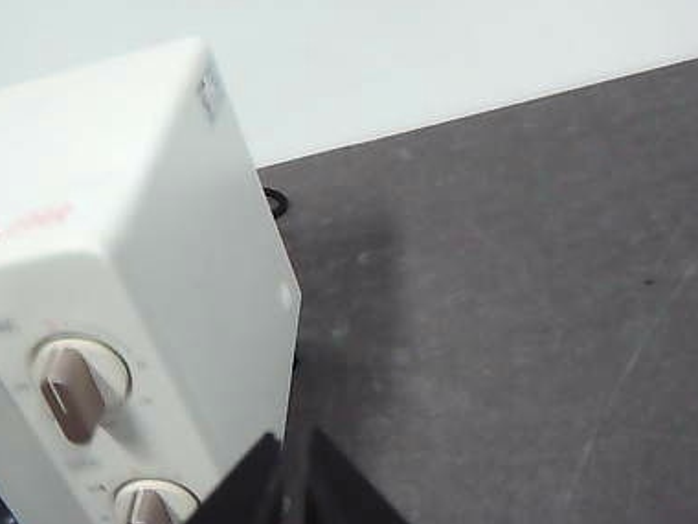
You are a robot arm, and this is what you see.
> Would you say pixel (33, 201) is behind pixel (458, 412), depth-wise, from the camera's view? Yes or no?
No
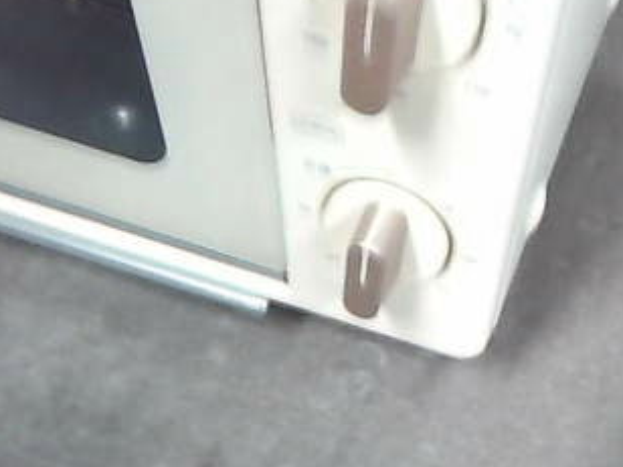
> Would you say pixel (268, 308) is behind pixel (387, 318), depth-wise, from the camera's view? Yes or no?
Yes
